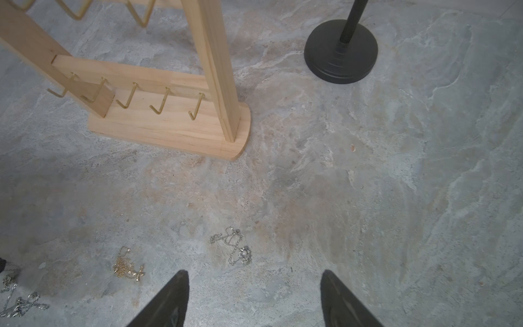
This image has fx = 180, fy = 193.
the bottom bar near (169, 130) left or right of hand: left
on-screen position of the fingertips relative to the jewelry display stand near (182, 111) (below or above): below
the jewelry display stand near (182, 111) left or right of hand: left
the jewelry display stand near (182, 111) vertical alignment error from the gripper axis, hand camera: 1.6 in up
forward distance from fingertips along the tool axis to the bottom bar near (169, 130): 8.3 in
